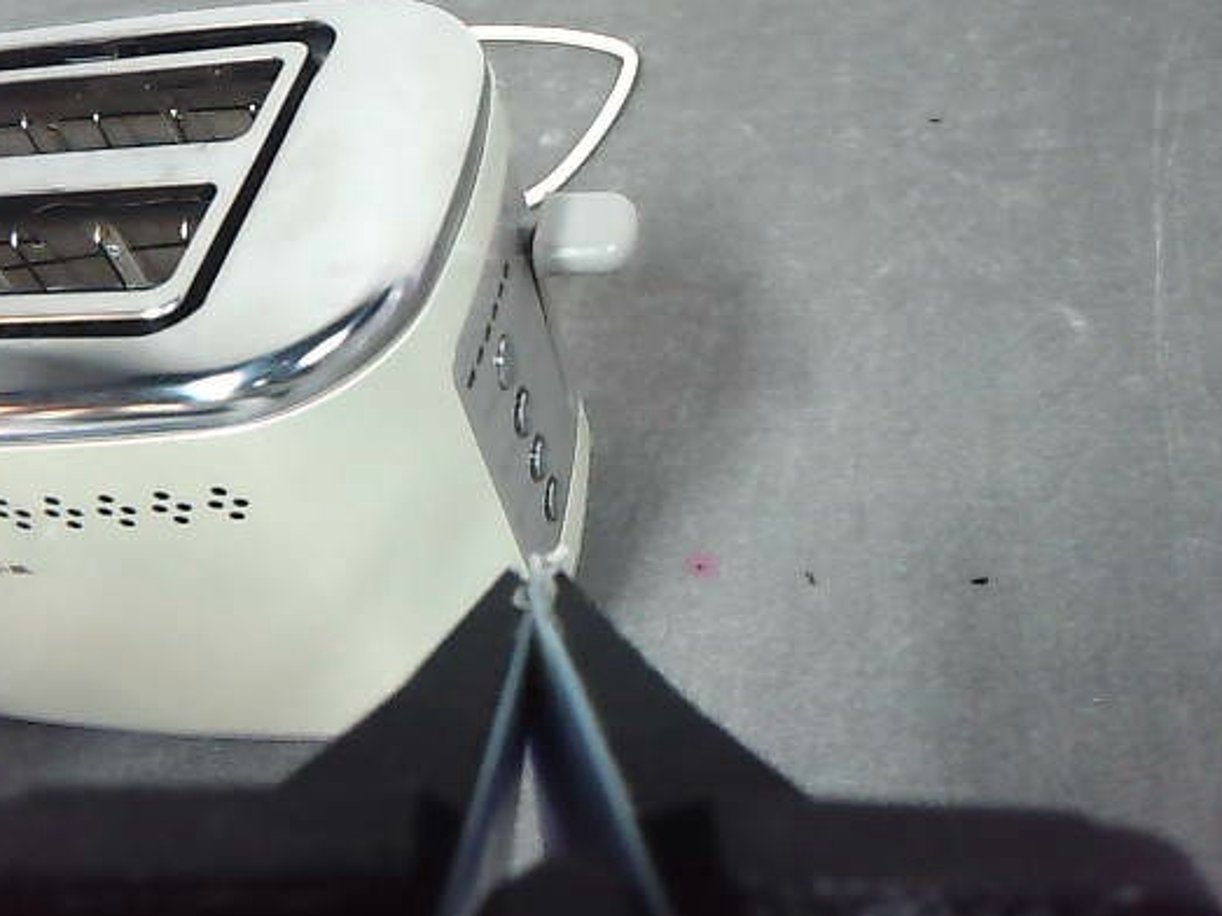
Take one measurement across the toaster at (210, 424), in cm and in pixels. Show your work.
True size ≈ 22.3 cm
Edges: (210, 10), (210, 732)
Size in pixels = 732 − 10 = 722 px
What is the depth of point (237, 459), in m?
0.22
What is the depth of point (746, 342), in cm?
43.2
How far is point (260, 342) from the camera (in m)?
0.21
